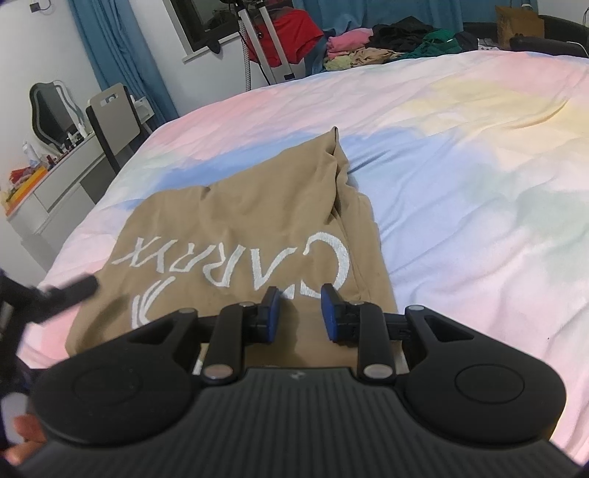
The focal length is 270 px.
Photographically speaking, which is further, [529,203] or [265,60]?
[265,60]

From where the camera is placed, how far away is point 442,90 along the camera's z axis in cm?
37.0

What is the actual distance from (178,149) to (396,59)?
1.02 metres

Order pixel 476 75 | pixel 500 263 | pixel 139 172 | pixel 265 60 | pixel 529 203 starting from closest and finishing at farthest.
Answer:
pixel 500 263, pixel 529 203, pixel 476 75, pixel 139 172, pixel 265 60

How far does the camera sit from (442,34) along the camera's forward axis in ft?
2.90

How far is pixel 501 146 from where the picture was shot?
0.24 m

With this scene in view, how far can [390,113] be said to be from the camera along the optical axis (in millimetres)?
351

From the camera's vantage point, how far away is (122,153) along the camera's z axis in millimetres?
1290

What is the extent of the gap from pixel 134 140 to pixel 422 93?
1594 mm

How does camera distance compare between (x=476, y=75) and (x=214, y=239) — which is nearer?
(x=214, y=239)

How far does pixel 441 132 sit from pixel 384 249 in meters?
0.19

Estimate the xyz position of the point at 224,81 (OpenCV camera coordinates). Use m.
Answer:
(-0.494, -0.964, 1.567)

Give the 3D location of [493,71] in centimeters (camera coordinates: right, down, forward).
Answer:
(38.4, -31.1, 37.1)

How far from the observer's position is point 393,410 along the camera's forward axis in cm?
4.6

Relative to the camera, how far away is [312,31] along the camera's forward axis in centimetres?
105.3

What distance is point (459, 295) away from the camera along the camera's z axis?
153mm

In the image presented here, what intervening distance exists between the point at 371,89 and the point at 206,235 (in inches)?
15.91

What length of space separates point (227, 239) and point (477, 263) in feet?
0.59

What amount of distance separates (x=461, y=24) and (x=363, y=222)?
171.5 centimetres

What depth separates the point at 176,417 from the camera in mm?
42

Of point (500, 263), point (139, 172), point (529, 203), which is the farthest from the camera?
point (139, 172)

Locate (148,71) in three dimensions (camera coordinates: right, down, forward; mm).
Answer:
(-1039, -1082, 1450)

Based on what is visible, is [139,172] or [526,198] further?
[139,172]
